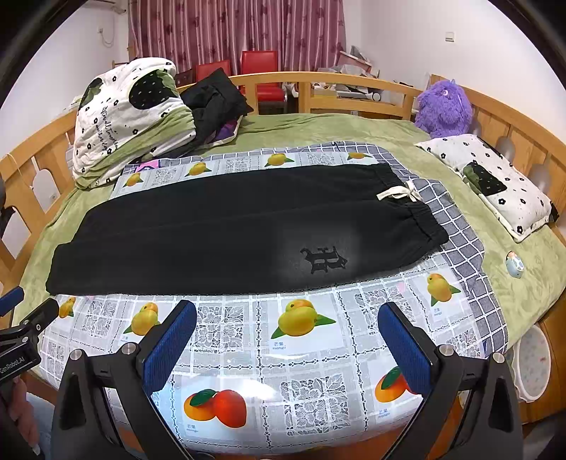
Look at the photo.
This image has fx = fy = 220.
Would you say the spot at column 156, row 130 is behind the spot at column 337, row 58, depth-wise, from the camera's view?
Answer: No.
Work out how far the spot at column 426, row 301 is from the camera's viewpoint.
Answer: 11.5 in.
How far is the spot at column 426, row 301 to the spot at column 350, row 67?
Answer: 83.9 in.
